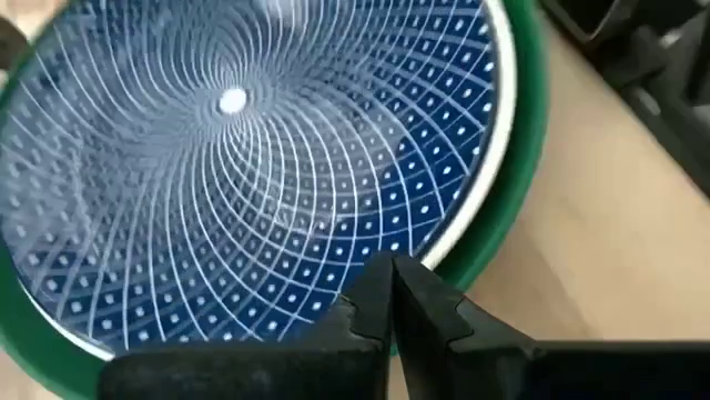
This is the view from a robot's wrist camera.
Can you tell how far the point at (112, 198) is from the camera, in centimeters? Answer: 16.5 centimeters
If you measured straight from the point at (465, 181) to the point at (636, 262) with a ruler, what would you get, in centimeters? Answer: 7.3 centimeters
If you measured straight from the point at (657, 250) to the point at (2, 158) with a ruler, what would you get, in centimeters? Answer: 27.9 centimeters
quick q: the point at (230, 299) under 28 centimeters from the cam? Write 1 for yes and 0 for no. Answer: 1
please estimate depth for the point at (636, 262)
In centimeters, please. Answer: 13.2 centimeters
